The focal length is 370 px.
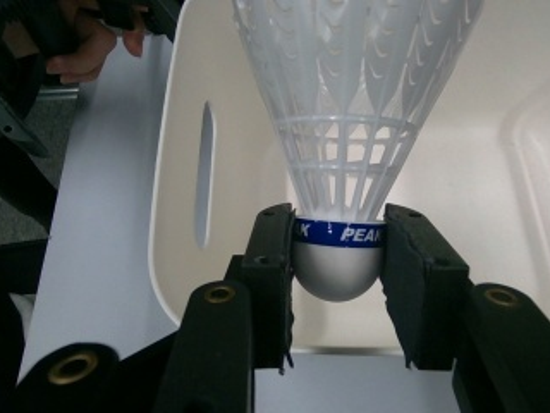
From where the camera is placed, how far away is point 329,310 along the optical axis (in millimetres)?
260

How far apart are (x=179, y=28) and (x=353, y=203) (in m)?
0.141

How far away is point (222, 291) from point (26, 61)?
0.955ft

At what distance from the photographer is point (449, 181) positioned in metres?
0.283

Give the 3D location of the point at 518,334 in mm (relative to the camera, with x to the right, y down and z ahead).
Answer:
(37, 19, 54)

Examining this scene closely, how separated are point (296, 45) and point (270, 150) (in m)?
0.231

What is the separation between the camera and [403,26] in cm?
6.2

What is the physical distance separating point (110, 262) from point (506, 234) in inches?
11.75

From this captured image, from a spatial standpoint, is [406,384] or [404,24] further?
[406,384]

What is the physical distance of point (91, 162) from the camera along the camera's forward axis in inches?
13.03

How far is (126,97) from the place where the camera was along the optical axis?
0.351m

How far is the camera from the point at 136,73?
36.0 centimetres

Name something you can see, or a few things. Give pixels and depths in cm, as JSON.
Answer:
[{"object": "white shuttlecock", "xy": [349, 129], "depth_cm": 7.0}]

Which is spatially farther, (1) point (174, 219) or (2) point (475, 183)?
(2) point (475, 183)

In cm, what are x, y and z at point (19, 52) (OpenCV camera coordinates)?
(-17.5, -10.6, 26.7)

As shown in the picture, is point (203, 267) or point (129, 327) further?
point (129, 327)

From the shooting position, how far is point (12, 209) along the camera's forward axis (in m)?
1.145

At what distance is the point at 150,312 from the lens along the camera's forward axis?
10.96 inches
